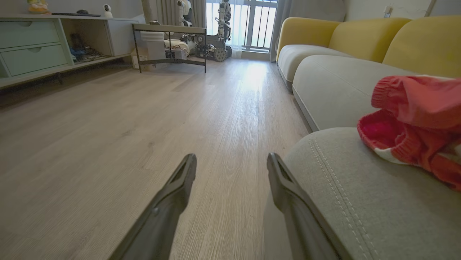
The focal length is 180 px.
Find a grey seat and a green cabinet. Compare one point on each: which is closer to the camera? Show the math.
Grey seat: at (341, 187), depth ≈ 19.4 cm
Green cabinet: at (32, 54), depth ≈ 109.4 cm
Depths: 19.4 < 109.4
Closer: grey seat
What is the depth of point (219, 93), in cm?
151.5
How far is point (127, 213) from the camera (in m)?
0.516
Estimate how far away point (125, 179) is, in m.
0.630
